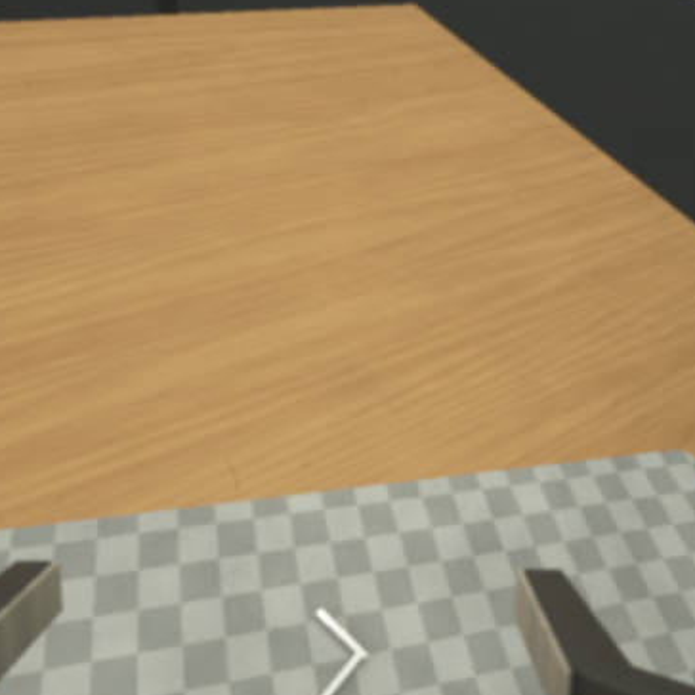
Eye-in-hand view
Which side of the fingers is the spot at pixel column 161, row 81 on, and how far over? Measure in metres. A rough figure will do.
The side offset from the fingertips to the spot at pixel column 161, row 81 works out to 0.12 metres left.

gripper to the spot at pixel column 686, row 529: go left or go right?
To line up with the spot at pixel column 686, row 529, the gripper must shift right.

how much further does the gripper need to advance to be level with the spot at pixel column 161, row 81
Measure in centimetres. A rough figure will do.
In the gripper's forward direction, the gap from the tips to the spot at pixel column 161, row 81 measures 30 centimetres.

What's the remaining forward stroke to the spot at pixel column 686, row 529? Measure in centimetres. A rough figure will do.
Ignoring sideways offset, the spot at pixel column 686, row 529 is ahead of the fingertips along the approach axis by 13 centimetres.

